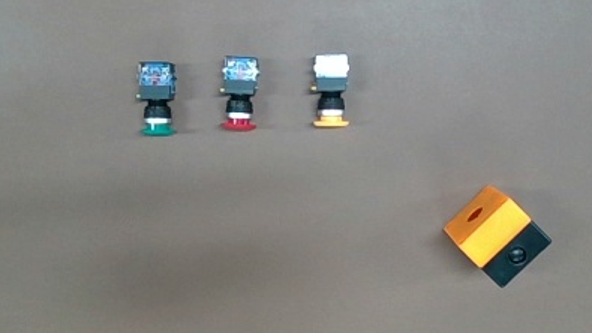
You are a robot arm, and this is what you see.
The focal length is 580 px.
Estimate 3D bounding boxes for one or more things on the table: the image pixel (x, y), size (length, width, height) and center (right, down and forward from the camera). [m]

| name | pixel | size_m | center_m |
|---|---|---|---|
| orange and black block | [493, 231] | [0.075, 0.073, 0.078] | [0.210, 0.069, 0.626] |
| small toy robot figure | [240, 74] | [0.076, 0.037, 0.027] | [-0.058, -0.079, 0.634] |
| small toy robot figure | [156, 80] | [0.077, 0.038, 0.028] | [-0.149, -0.075, 0.636] |

